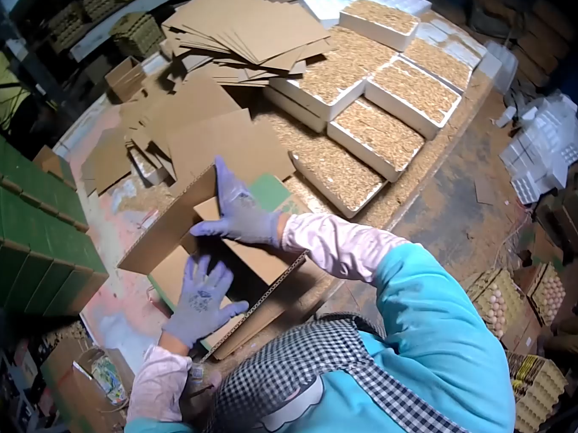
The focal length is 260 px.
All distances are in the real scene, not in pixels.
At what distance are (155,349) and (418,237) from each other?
1475 millimetres

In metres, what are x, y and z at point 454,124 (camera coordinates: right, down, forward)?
(0.778, -0.433, 0.995)

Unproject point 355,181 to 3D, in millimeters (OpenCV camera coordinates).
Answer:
(177, -93, 671)

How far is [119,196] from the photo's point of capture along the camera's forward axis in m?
0.77

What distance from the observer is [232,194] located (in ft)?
1.35

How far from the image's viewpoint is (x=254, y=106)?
0.75 meters

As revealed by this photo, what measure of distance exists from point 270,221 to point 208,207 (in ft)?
0.38

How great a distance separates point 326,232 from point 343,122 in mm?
404

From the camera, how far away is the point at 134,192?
77.6 centimetres

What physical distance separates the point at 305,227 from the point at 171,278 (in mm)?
287

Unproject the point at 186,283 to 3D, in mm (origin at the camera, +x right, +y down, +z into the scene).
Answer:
(-183, 119, 431)

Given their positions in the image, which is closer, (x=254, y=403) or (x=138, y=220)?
(x=254, y=403)

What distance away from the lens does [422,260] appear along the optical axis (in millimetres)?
298

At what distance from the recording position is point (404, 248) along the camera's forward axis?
31.9 cm

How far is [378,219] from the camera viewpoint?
2.951ft

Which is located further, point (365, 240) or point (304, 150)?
point (304, 150)

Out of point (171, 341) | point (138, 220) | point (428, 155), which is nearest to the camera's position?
point (171, 341)

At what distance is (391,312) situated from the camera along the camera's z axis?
0.28m

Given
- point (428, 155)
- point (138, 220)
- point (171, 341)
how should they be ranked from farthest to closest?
point (428, 155), point (138, 220), point (171, 341)

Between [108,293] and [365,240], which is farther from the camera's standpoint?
[108,293]

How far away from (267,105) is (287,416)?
0.77 m

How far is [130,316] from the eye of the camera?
0.65m

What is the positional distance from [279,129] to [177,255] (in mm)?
463
